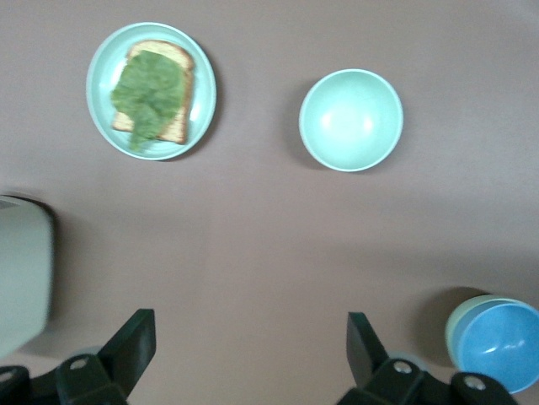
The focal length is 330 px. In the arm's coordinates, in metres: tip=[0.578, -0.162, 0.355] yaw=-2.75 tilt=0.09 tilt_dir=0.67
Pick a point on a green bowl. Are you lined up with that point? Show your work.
Green bowl: at (350, 113)
Where the gripper would land: (285, 219)
Gap right in the picture: about 0.099 m
Gap up in the picture: about 0.158 m
Picture right, in the arm's axes = (cos(yaw), sin(yaw)) = (cos(-2.75), sin(-2.75)) = (-0.924, -0.382)
Picture up, in the arm's axes = (-sin(yaw), cos(yaw)) = (0.382, -0.924)
Move = gap right * picture right + gap up * picture up = 0.099 * (-0.924, -0.382) + 0.158 * (0.382, -0.924) = (-0.031, -0.184) m
Goal = tip + move = (0.578, -0.162) + (-0.031, -0.184) = (0.547, -0.346) m
Length of the move = sqrt((-0.031)^2 + (-0.184)^2) = 0.187 m
Lined up (within 0.02 m)? 0.187 >= 0.02, so no
